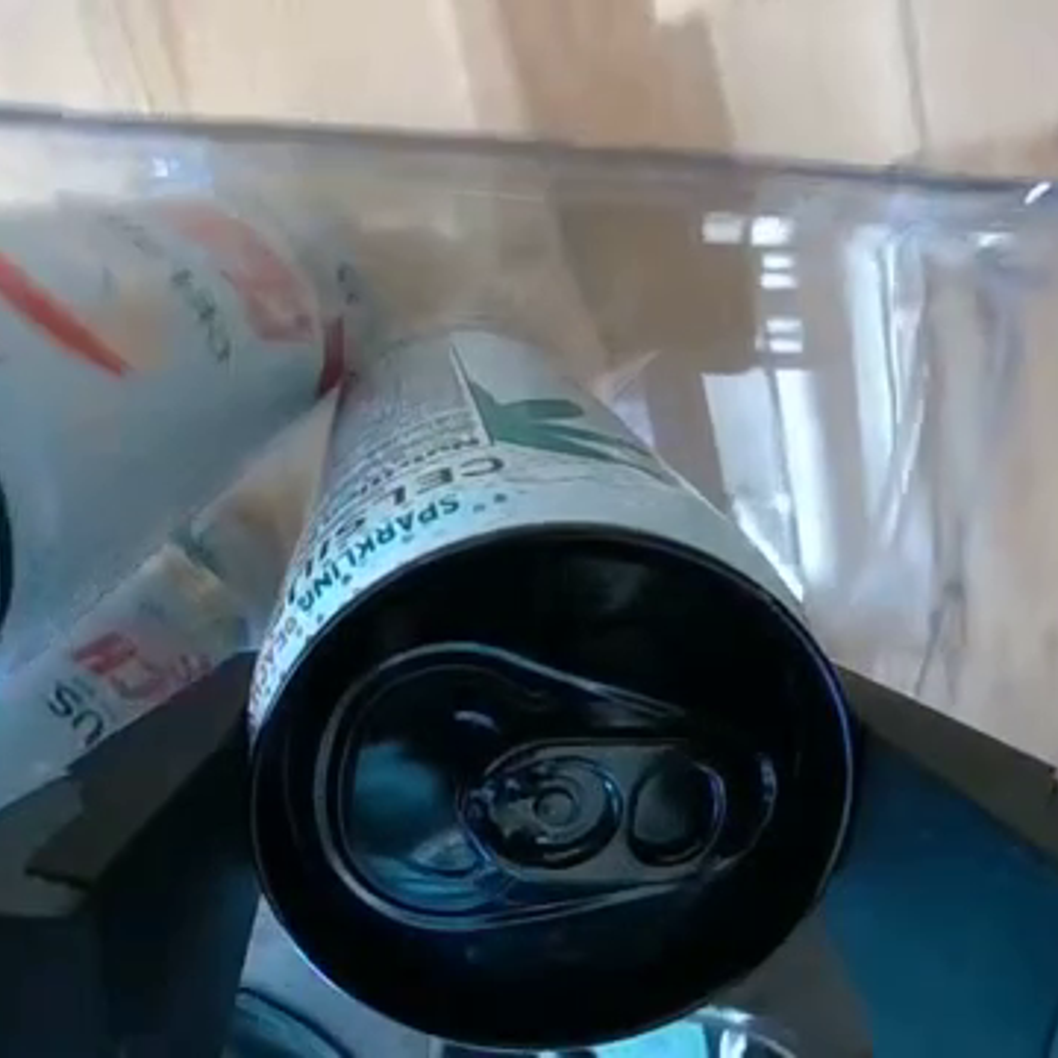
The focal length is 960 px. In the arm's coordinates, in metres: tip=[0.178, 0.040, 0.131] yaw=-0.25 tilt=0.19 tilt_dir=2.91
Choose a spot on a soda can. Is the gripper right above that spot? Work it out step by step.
Soda can: at (545, 706)
Spot straight below the gripper: (544, 702)
Gap right in the image ~ 0.002 m
Gap up in the image ~ 0.015 m
Image right, in the arm's axes = (cos(yaw), sin(yaw)) = (cos(-0.25), sin(-0.25)) = (0.969, -0.247)
Image up, in the arm's axes = (-sin(yaw), cos(yaw)) = (0.247, 0.969)
Move = gap right * image right + gap up * image up = 0.002 * (0.969, -0.247) + 0.015 * (0.247, 0.969) = (0.006, 0.014) m
Goal = tip + move = (0.178, 0.040) + (0.006, 0.014) = (0.184, 0.054) m
Distance to move = sqrt(0.006**2 + 0.014**2) = 0.015 m
Lined up (within 0.02 m)? 0.015 < 0.02, so yes
